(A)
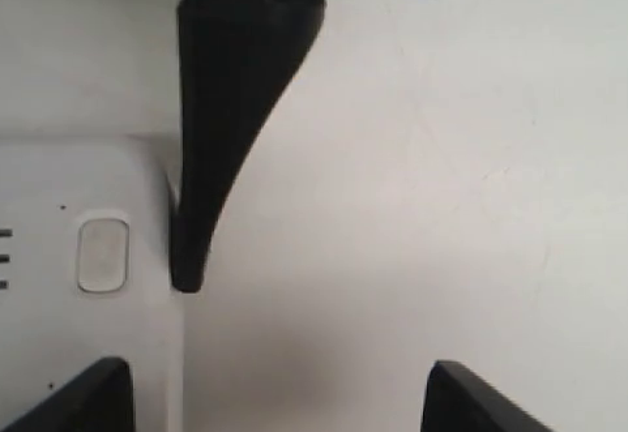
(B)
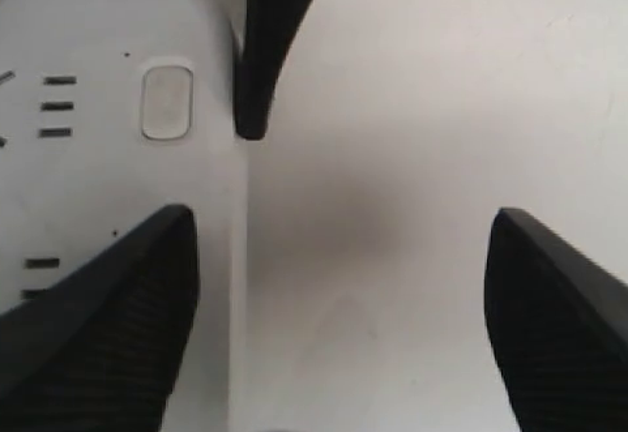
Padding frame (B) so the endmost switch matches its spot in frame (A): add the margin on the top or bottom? top
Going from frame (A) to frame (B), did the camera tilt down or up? down
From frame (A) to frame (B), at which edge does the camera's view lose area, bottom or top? top
